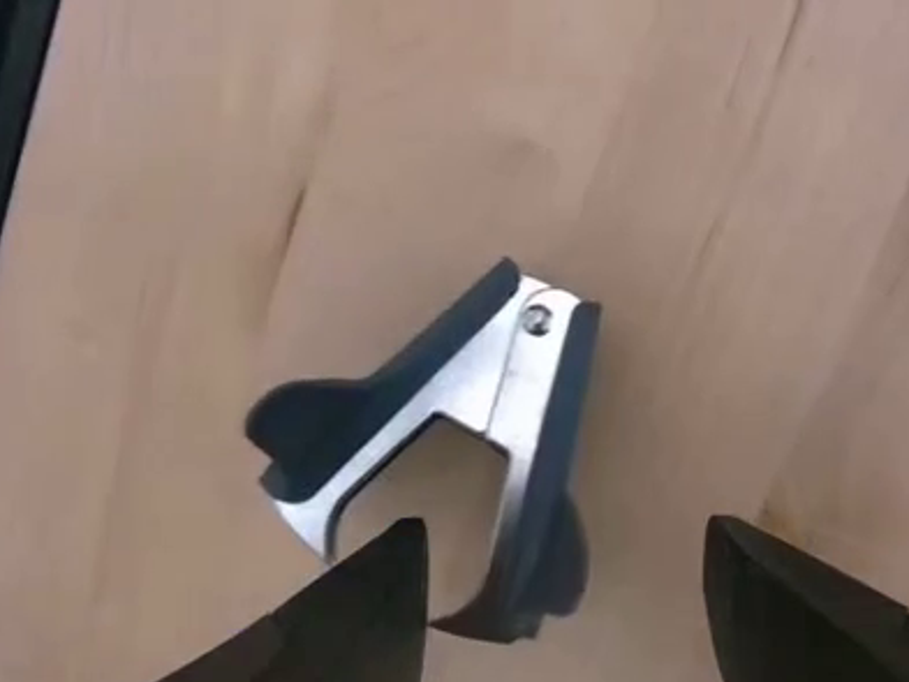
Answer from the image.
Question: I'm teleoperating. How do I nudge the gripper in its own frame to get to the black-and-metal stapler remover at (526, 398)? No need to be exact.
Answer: left: 1 cm / up: 2 cm / forward: 1 cm

